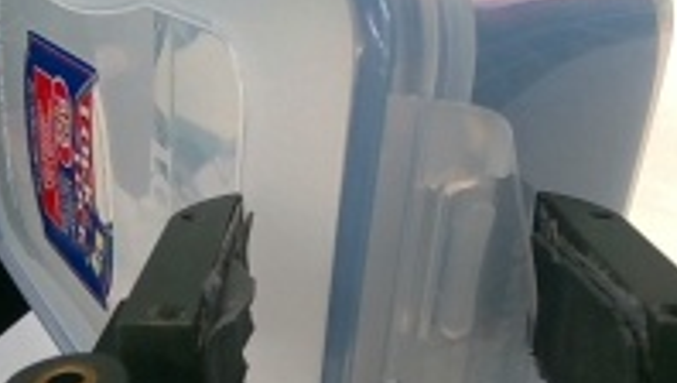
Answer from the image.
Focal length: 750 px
Could you figure out which of the container seen at x=169, y=22 and the surface at x=336, y=200 is farther away?
The container seen at x=169, y=22.
how far away is the surface at x=80, y=87 from the camera in this shot
Round it. Say it as you would aloud.
Seven inches.
Which object has the greater depth, the surface at x=661, y=329 or the surface at x=172, y=25?
The surface at x=172, y=25.
Looking at this photo, what's the depth of the surface at x=459, y=213? Round it. Say it as you would aloud.
Three inches.
So how far away from us is the surface at x=654, y=196 in this picture? Round it. Say it as you would aloud.
Eighteen inches.
From the camera, how far is the surface at x=299, y=323? Round it. Say it as you would aloud.
Four inches.
